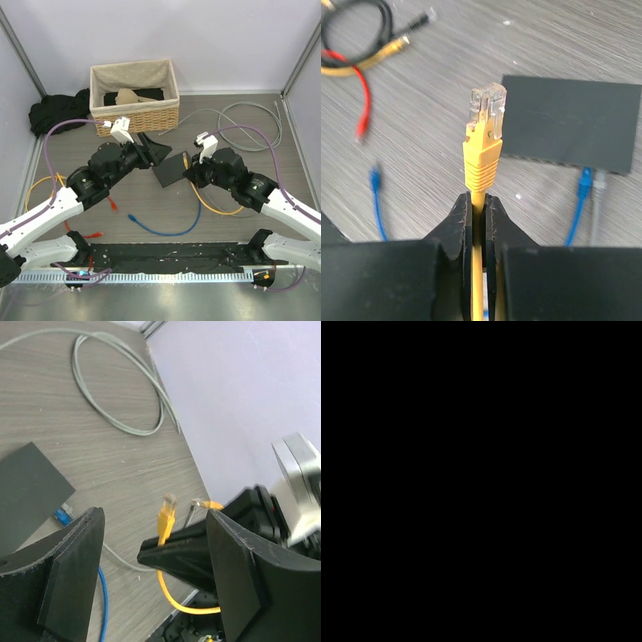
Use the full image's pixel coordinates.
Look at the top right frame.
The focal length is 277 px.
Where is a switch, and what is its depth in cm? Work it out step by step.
Position in the image: (570, 129)
Edges: (565, 165), (572, 80)
Size in pixels = √((572 - 565)² + (165 - 80)²) = 85 px
Physical size ≈ 10.0 cm
Depth = focal length · physical size / size in pixels = 277 · 10.0 / 85 = 32.6 cm
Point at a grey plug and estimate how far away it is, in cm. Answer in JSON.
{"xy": [600, 182], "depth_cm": 29.7}
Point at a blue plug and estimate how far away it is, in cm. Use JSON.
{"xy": [583, 180], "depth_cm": 30.1}
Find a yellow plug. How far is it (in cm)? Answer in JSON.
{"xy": [486, 116], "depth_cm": 9.2}
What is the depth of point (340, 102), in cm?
42.7
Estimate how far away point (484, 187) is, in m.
0.11
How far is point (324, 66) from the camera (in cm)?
44.0
